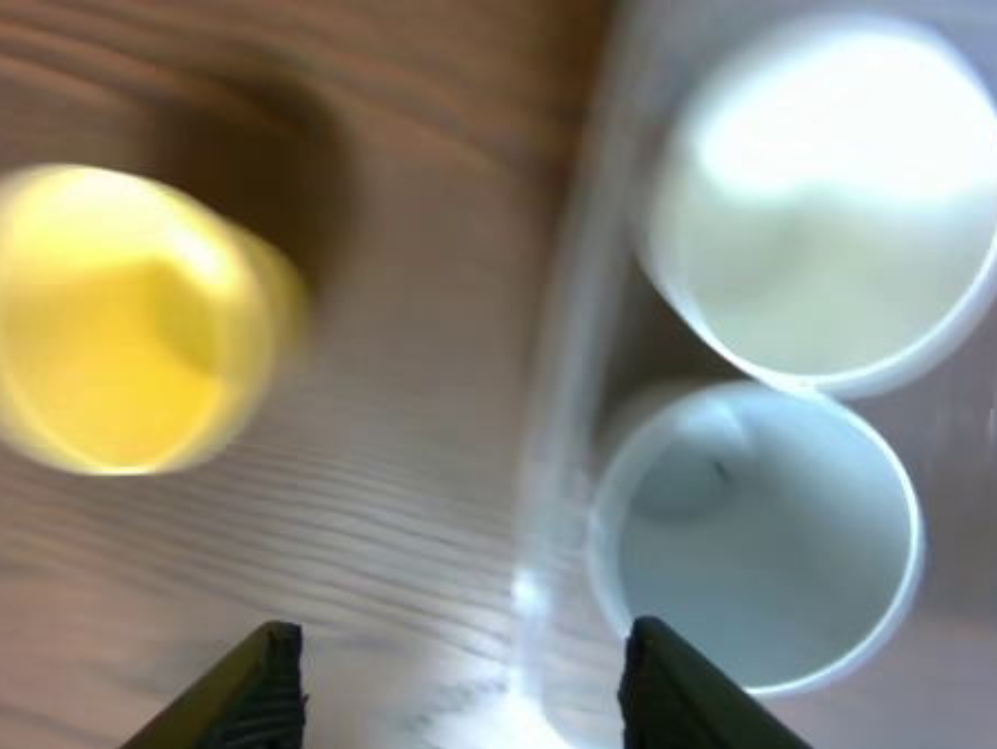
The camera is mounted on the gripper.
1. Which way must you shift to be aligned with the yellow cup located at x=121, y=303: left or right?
Left.
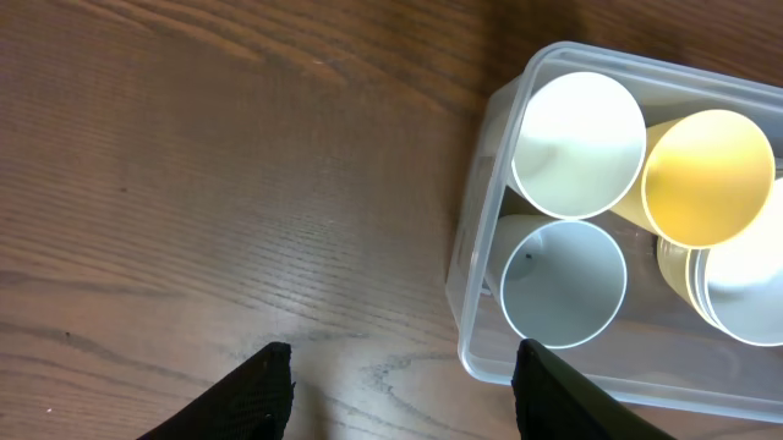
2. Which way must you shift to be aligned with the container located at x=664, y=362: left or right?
Right.
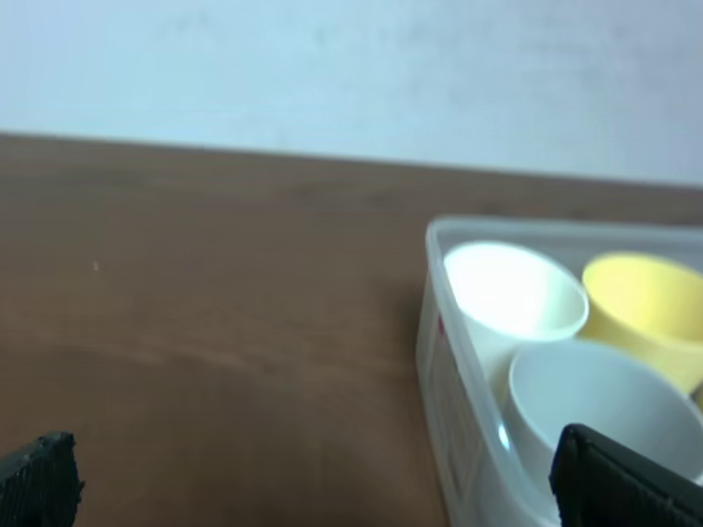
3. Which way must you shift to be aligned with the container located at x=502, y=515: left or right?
Right.
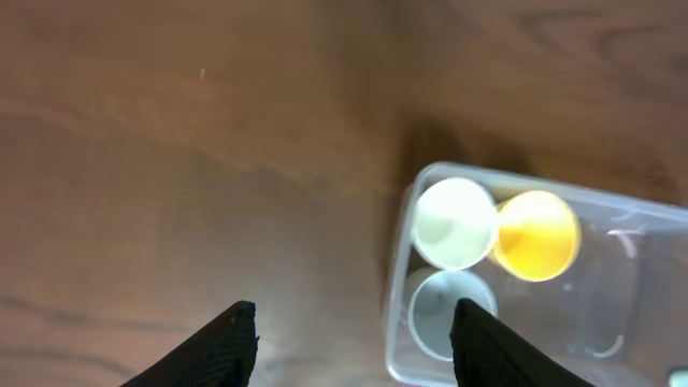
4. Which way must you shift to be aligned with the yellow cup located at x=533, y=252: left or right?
Right.
